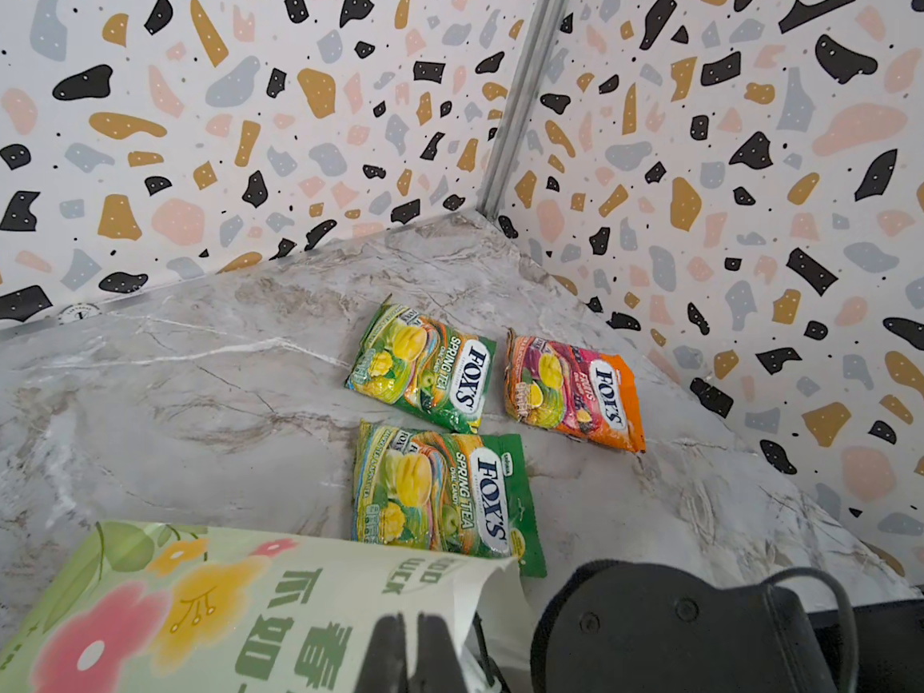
What's the actual width across the green snack at (420, 365) (millimeters)?
Answer: About 139 mm
What's the camera depth reading for the green snack at (420, 365) (millimeters)?
Answer: About 563 mm
Tell me how far into the scene the bag at (569, 385) sits, measured from the camera. I need it in millimeters.
Answer: About 591 mm
